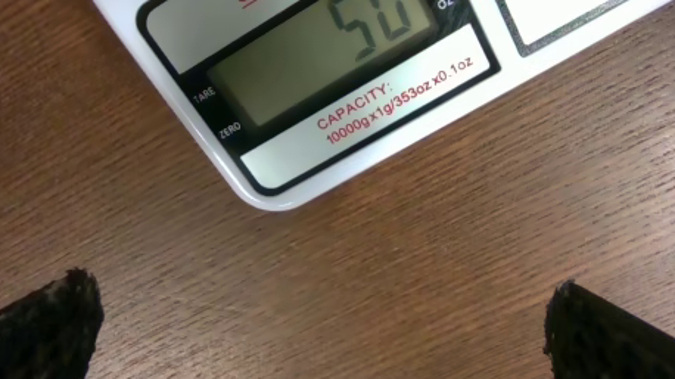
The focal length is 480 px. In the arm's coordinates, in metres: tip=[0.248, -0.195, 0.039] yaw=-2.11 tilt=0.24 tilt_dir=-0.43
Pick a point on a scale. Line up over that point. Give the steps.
Scale: at (333, 3)
Spot straight below the gripper: (334, 215)
Gap right in the picture ≈ 0.000 m
Gap up in the picture ≈ 0.059 m
Picture right, in the arm's axes = (cos(yaw), sin(yaw)) = (cos(-2.11), sin(-2.11)) = (-0.513, -0.858)
Picture up, in the arm's axes = (-sin(yaw), cos(yaw)) = (0.858, -0.513)
Move = gap right × picture right + gap up × picture up = 0.000 × (-0.513, -0.858) + 0.059 × (0.858, -0.513) = (0.051, -0.030) m
Target = tip + move = (0.248, -0.195) + (0.051, -0.030) = (0.299, -0.225) m
Length of the move = √(0.051² + (-0.030)²) = 0.059 m
Lined up to begin with (within 0.02 m)? 0.059 ≥ 0.02, so no
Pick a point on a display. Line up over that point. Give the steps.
Display: at (366, 22)
Spot straight below the gripper: (334, 215)
Gap right in the picture ≈ 0.007 m
Gap up in the picture ≈ 0.055 m
Picture right, in the arm's axes = (cos(yaw), sin(yaw)) = (cos(-2.11), sin(-2.11)) = (-0.513, -0.858)
Picture up, in the arm's axes = (-sin(yaw), cos(yaw)) = (0.858, -0.513)
Move = gap right × picture right + gap up × picture up = 0.007 × (-0.513, -0.858) + 0.055 × (0.858, -0.513) = (0.044, -0.034) m
Target = tip + move = (0.248, -0.195) + (0.044, -0.034) = (0.292, -0.229) m
Length of the move = √(0.044² + (-0.034)²) = 0.056 m
Lined up to begin with (within 0.02 m)? 0.056 ≥ 0.02, so no
